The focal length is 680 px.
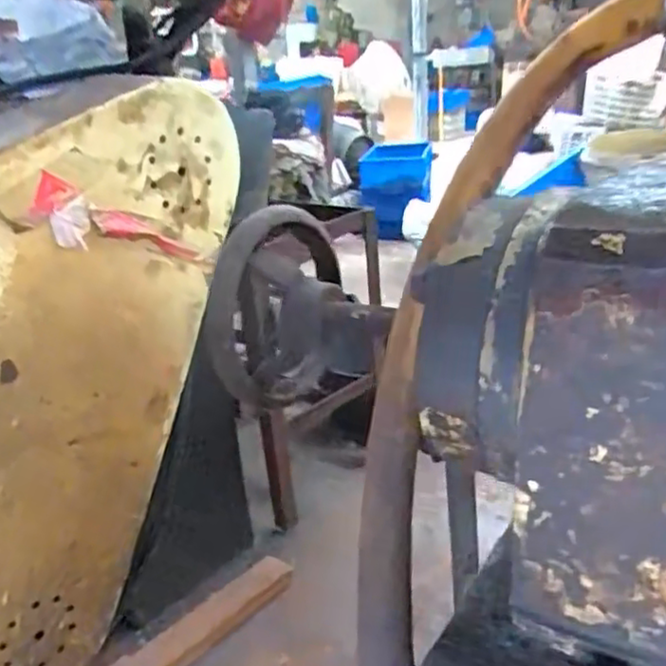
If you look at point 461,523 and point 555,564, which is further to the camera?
point 461,523

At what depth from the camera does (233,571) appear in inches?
50.32

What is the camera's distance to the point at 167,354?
0.964 meters

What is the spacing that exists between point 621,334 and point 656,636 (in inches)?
4.96

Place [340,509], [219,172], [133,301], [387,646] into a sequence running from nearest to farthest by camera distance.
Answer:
1. [387,646]
2. [133,301]
3. [219,172]
4. [340,509]

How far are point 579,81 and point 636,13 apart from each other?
3.3cm

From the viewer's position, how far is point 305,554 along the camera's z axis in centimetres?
163.3

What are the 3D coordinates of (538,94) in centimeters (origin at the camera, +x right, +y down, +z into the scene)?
(9.3, -10.8, 32.1)

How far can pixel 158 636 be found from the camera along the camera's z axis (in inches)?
46.96

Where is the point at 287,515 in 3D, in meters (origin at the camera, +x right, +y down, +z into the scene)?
(-0.104, 0.423, 1.532)

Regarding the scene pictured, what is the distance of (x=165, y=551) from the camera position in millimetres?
1233

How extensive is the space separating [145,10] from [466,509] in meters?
0.885

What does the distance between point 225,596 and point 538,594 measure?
3.603 ft

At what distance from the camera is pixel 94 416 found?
0.876 meters

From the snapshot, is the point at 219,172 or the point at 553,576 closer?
the point at 553,576

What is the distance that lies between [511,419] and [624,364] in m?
0.050

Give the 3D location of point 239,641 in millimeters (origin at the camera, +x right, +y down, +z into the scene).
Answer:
(-172, 568, 1198)

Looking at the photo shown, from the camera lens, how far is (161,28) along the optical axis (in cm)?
108.1

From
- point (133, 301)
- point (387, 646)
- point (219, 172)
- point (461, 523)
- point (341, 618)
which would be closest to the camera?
point (387, 646)

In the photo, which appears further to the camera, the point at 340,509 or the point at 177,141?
the point at 340,509

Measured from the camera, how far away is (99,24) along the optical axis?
1.012m

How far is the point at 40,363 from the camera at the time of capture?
0.810 meters

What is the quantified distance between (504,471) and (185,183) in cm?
75.6
